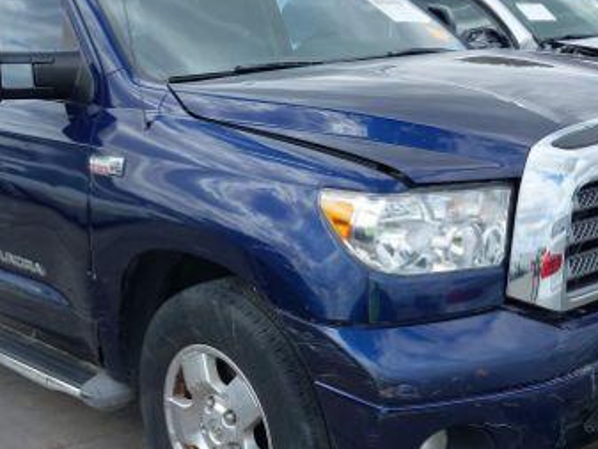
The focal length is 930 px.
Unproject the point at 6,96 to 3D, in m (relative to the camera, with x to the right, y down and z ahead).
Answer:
(-0.93, -0.41, 2.93)

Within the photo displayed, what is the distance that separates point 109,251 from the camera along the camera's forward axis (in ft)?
9.43

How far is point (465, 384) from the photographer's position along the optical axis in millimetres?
2169

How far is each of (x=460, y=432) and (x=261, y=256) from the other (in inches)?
26.2

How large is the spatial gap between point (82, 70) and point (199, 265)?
2.57 ft

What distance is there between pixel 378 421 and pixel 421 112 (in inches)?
32.4

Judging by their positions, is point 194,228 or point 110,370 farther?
point 110,370

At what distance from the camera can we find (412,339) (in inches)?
86.6

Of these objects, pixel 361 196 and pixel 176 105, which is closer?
pixel 361 196

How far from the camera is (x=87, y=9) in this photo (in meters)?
3.11

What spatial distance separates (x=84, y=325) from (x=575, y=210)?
1.69 m

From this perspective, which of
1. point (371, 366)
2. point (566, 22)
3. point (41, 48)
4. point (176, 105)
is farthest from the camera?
point (566, 22)

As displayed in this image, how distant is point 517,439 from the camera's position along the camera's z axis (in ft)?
7.38

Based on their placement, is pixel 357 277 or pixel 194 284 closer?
pixel 357 277

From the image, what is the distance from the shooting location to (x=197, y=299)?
258 centimetres

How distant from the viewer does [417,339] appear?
2200 mm

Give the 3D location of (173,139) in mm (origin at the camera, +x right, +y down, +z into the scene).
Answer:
(-367, -248, 2684)

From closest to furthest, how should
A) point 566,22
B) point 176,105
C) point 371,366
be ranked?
point 371,366 < point 176,105 < point 566,22

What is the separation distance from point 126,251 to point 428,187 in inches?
39.8

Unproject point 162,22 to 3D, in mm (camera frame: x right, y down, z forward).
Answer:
(-469, -694, 3169)

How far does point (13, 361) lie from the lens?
136 inches

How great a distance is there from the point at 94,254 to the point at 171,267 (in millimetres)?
293

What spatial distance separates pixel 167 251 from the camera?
2.70 meters
